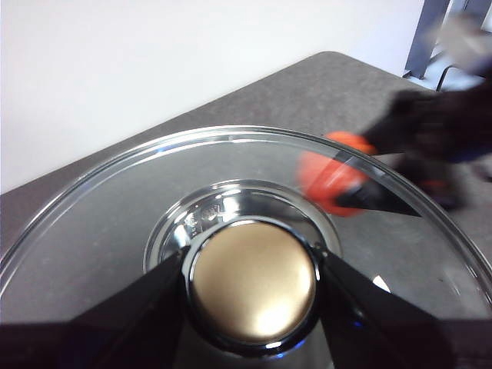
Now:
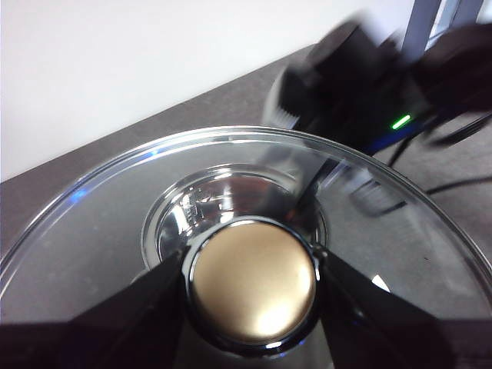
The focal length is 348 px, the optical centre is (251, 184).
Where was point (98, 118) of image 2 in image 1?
[100, 129]
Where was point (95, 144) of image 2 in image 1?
[97, 155]
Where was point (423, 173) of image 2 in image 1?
hidden
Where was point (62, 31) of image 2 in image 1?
[64, 39]
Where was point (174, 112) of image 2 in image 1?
[178, 122]
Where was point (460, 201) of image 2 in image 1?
[477, 219]
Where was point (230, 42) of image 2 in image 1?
[236, 51]
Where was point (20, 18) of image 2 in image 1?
[21, 26]
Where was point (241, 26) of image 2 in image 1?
[247, 35]
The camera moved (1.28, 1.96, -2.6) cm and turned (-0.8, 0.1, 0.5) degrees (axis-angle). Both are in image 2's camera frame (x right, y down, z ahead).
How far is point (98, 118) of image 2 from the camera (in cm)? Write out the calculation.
In image 1: (100, 129)
Lens distortion: small
Corrected for the turn = (100, 129) rotated by (0.8, -0.1, -0.5) degrees = (98, 125)
Parallax in y = 125 − 118 = 7 px, too small to triangulate
Depth by eye ≈ 79.5 cm
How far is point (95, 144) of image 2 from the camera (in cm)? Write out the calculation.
In image 1: (97, 155)
Lens distortion: small
Corrected for the turn = (97, 155) rotated by (0.8, -0.1, -0.5) degrees = (96, 151)
Parallax in y = 151 − 144 = 7 px, too small to triangulate
Depth by eye ≈ 81.3 cm
